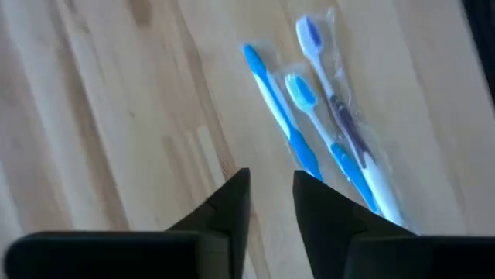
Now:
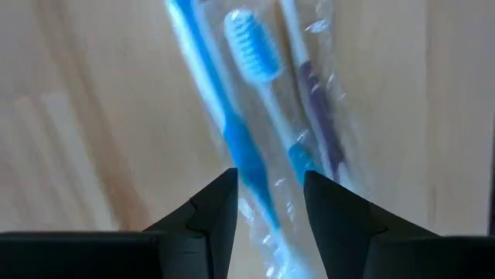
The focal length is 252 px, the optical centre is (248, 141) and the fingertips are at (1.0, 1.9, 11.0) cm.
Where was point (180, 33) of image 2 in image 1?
[263, 91]
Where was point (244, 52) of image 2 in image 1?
[296, 95]
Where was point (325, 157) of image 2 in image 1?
[353, 149]
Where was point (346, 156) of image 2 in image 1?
[367, 147]
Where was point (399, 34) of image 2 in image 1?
[392, 70]
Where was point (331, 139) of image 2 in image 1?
[355, 138]
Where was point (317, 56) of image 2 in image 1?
[339, 90]
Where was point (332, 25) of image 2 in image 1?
[346, 73]
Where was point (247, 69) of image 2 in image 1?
[298, 104]
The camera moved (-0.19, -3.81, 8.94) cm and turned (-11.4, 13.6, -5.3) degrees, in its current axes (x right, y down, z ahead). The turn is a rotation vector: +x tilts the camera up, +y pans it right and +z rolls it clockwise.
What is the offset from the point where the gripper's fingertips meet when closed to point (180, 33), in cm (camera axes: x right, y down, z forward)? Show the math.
Same point in image 1: (263, 91)
Lens distortion: small
Without the rotation = (263, 91) rotated by (11.4, -13.6, 5.3) degrees = (209, 34)
Disparity in x = 209 − 180 = 29 px
Pixels from centre = 209 − 248 = -39 px
Depth = (focal length × move right − pixels from centre × move ahead) / disparity = (252 × (-0.19) − (-39) × 8.94) / 29 = (-47.88 − (-348.66)) / 29 = 300.78 / 29 = 10.4 cm
Right of the camera = (x − centre x) × depth / focal length = (180 − 248) × 10.4 / 252 = -2.8 cm
Down from the camera = (y − centre y) × depth / focal length = (33 − 141) × 10.4 / 252 = -4.5 cm
From the fingertips = (right, down, depth) − fingertips = (-2.8, -4.5, 10.4) − (1.0, 1.9, 11.0) = (-3.8, -6.4, -0.6) cm
Would closing now pinch that exact spot? no
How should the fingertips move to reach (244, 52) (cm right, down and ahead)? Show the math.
Same point in image 1: (296, 95)
Lens distortion: small
Without the rotation = (296, 95) rotated by (11.4, -13.6, 5.3) degrees = (243, 44)
Disparity in y = 44 − 52 = -8 px, too small to triangulate
Estimated depth ≈ 10.7 cm
Right of the camera = (x − centre x) × depth / focal length = (244 − 248) × 10.7 / 252 = -0.2 cm
Down from the camera = (y − centre y) × depth / focal length = (52 − 141) × 10.7 / 252 = -3.8 cm
From the fingertips = (right, down, depth) − fingertips = (-0.2, -3.8, 10.7) − (1.0, 1.9, 11.0) = (-1.2, -5.7, -0.3) cm
Would closing now pinch that exact spot? no
